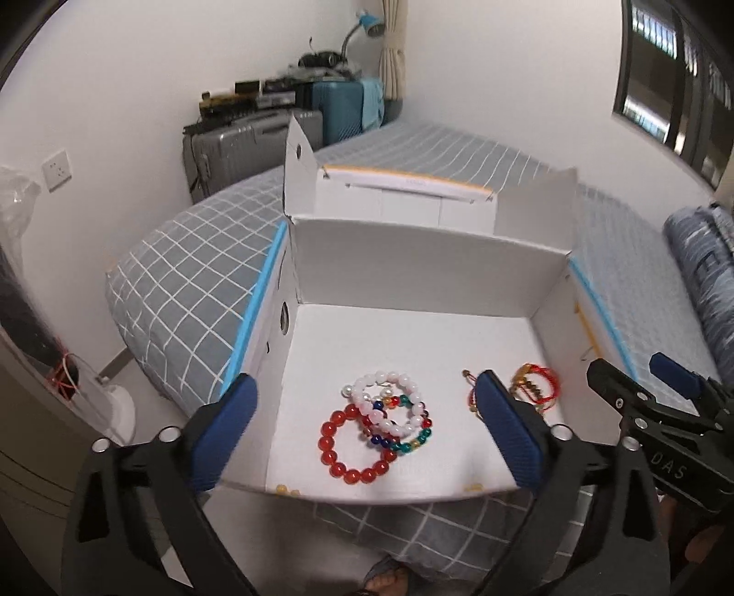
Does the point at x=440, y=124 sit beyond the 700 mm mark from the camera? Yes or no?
Yes.

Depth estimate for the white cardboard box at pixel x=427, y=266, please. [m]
That's 0.299 m.

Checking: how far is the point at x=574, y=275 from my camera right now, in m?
Maybe 0.266 m.

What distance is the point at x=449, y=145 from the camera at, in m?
It's about 0.951 m away.

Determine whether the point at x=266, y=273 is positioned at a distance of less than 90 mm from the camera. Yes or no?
No.

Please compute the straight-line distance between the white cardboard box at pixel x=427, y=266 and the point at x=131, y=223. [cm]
Straight line: 90.2 cm.

